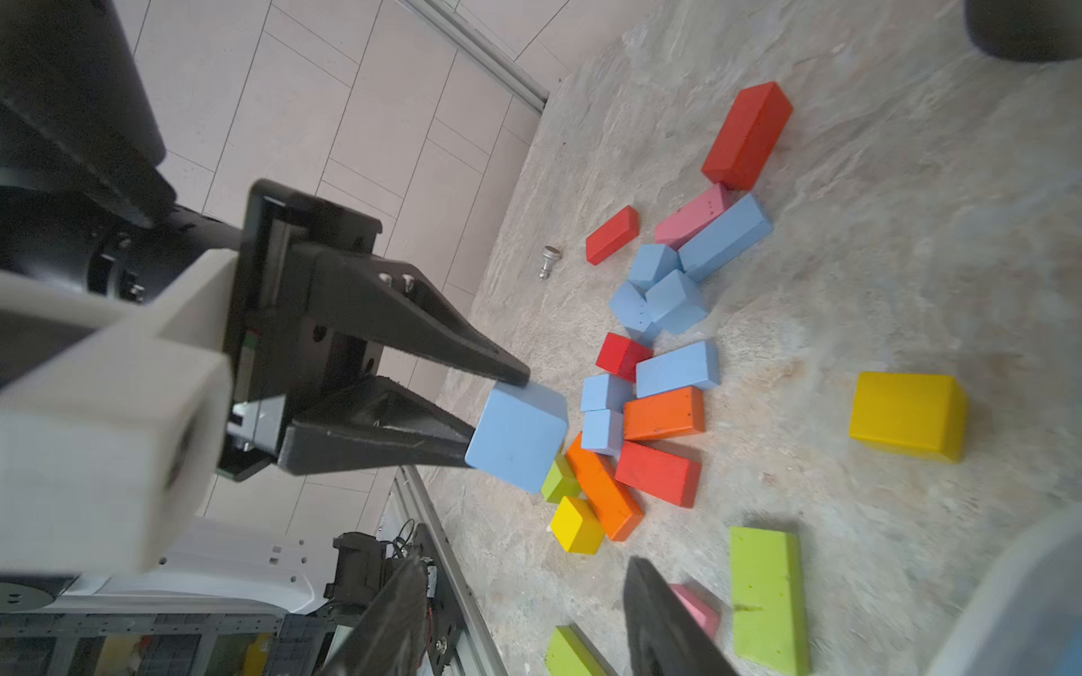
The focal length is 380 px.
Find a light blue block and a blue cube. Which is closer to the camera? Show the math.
Light blue block: at (520, 432), depth ≈ 13.7 cm
Blue cube: at (674, 299), depth ≈ 28.7 cm
Comparison: 13.7 < 28.7
Answer: light blue block
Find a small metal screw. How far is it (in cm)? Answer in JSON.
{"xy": [550, 254], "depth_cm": 49.3}
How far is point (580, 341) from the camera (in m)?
0.42
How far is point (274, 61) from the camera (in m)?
0.59
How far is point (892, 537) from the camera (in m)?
0.17
